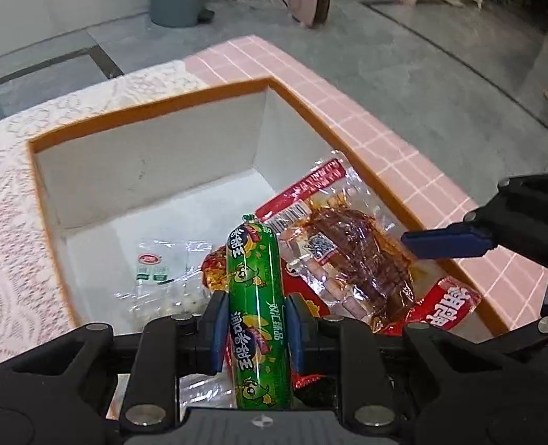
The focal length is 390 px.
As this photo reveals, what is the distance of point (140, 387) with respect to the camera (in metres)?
0.068

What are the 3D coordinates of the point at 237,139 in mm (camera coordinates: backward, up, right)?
(-359, 78, -34)

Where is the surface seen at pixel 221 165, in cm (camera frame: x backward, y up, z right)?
(-37.4, 5.5, -5.1)

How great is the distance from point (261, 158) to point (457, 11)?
9.628ft

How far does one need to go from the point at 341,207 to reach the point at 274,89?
0.148 meters

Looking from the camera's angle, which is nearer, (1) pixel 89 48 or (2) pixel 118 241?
(2) pixel 118 241

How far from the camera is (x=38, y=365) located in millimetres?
73

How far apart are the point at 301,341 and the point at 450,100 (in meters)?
1.606

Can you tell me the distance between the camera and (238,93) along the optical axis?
31.7 cm

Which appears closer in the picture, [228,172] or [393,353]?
[393,353]

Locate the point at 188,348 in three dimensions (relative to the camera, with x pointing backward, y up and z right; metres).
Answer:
(-0.105, -0.036, -0.024)

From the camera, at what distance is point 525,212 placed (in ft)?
0.531

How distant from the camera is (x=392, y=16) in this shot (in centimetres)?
195.7

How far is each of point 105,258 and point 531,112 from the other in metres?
1.989

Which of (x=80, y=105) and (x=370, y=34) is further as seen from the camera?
(x=370, y=34)

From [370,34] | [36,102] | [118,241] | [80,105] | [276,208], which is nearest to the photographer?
[276,208]

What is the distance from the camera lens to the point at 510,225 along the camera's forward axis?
0.159 m

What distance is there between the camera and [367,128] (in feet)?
1.651

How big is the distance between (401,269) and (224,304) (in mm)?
111

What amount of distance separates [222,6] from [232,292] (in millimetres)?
1857

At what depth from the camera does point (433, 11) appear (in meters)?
2.251

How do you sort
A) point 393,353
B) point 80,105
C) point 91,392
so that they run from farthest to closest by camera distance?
point 80,105 > point 393,353 > point 91,392

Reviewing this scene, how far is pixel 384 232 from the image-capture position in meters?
0.220
